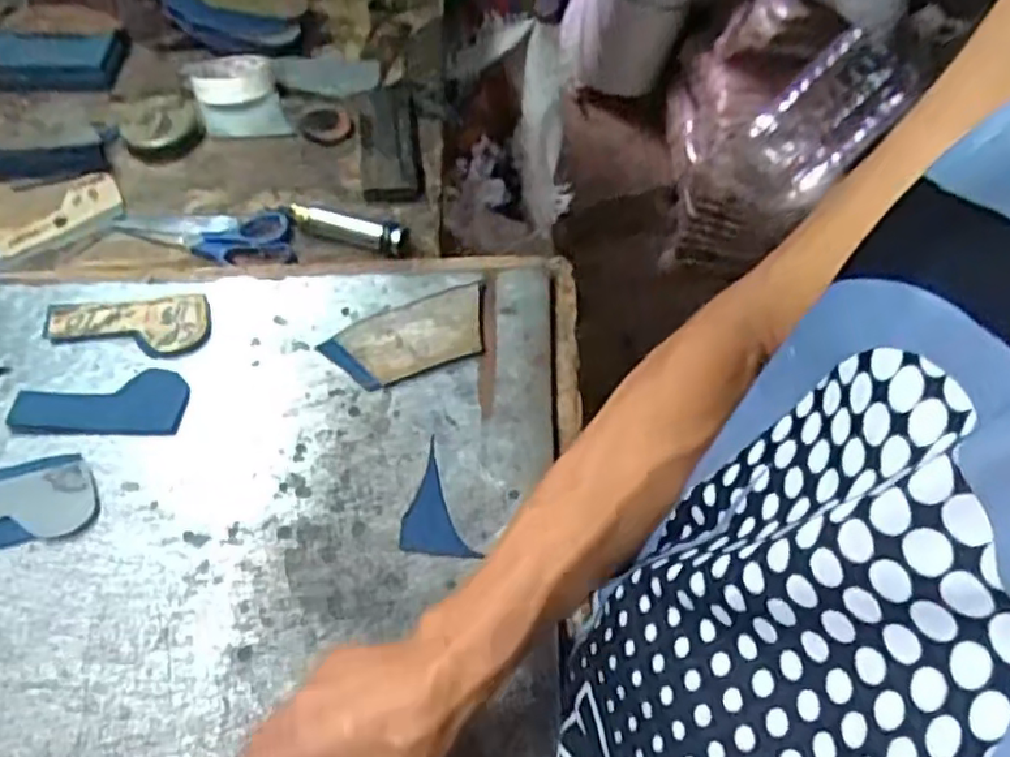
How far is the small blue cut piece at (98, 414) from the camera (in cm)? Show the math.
Endpoints: (13, 402), (188, 402)
Real size ≈ 13.4 cm
Size in pixels = 188 - 13 = 175 px
Focal length ≈ 830 px
Depth = focal length * real size / size in pixels = 830 * 13.4 / 175 = 63.6 cm
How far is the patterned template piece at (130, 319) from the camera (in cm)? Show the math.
Endpoints: (44, 337), (211, 322)
Real size ≈ 13.6 cm
Size in pixels = sqrt((211 - 44)^2 + (337 - 322)^2) = 168 px
Depth = focal length * real size / size in pixels = 830 * 13.6 / 168 = 67.2 cm
